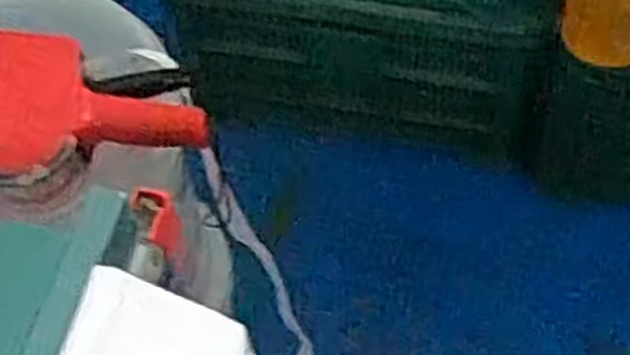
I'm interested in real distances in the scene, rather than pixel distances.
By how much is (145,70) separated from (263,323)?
43.1 cm

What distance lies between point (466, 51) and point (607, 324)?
430 millimetres

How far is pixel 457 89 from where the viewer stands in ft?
3.908

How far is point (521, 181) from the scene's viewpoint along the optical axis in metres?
1.286

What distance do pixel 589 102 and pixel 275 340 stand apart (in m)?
0.477

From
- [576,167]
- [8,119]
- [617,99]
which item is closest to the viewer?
[8,119]

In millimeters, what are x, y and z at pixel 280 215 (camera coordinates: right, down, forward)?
(-47, 51, 1284)

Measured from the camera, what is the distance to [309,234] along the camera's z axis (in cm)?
128.4

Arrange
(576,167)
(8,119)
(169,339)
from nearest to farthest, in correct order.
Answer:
1. (169,339)
2. (8,119)
3. (576,167)

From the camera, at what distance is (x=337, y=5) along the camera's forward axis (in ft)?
3.652

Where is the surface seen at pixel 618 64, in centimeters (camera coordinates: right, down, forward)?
(33.7, -12.5, 102.6)

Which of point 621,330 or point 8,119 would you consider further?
point 621,330

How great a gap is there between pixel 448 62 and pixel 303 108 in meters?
0.227

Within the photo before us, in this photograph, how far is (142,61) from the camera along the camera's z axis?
2.393 feet

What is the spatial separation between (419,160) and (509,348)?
286 mm

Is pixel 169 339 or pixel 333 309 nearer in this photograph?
pixel 169 339

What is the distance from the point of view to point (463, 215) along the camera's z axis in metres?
1.295

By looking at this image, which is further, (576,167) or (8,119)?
(576,167)

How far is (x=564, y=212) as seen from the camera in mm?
1280

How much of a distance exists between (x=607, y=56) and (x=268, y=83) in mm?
455

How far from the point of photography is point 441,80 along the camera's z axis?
118.4cm

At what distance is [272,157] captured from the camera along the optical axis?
1.278m

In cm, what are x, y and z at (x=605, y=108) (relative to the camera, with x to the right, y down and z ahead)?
(35.7, -8.4, 113.8)
